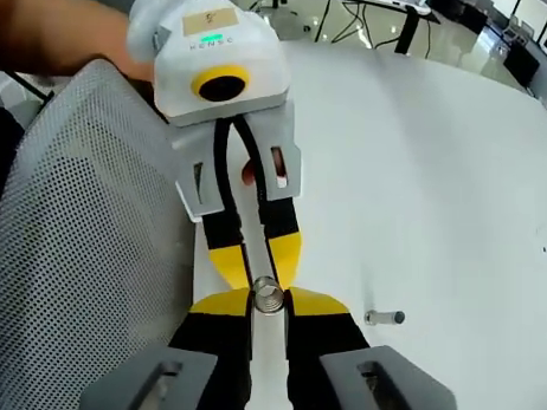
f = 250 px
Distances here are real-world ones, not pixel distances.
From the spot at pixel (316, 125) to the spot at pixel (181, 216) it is 21.3 cm.
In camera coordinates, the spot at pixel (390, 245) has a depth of 26.2 cm.
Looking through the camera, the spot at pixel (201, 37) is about 8.6 cm away.
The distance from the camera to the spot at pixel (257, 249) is 25.5 cm.
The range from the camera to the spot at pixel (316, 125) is 33.0 cm.
